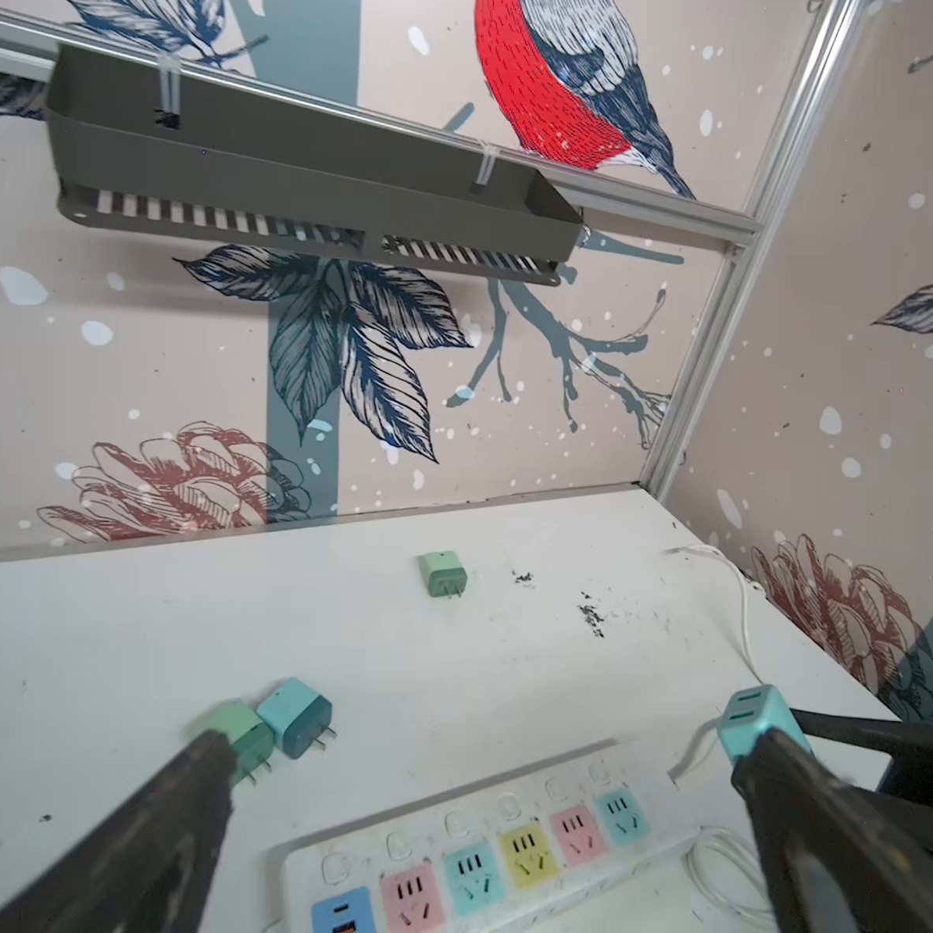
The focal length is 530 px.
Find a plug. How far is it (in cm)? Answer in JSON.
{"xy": [751, 713], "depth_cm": 26.1}
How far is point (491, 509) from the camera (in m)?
0.768
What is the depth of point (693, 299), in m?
0.817
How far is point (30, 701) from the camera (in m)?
0.407
